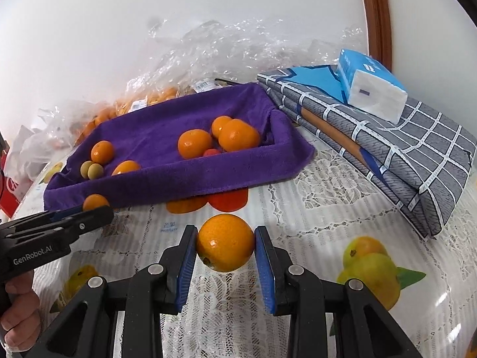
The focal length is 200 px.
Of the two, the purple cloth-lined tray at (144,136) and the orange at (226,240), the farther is the purple cloth-lined tray.
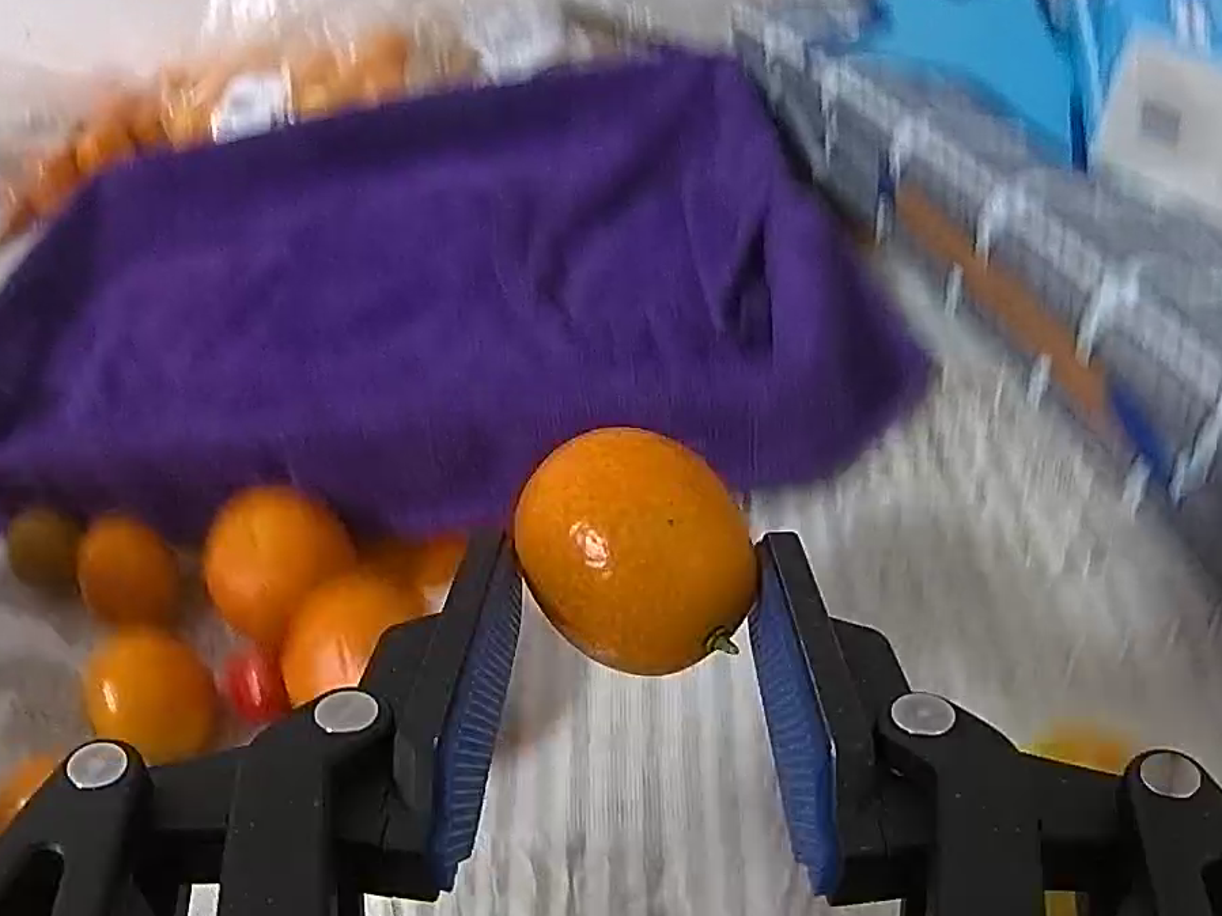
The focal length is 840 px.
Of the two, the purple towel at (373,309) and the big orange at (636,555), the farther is the purple towel.
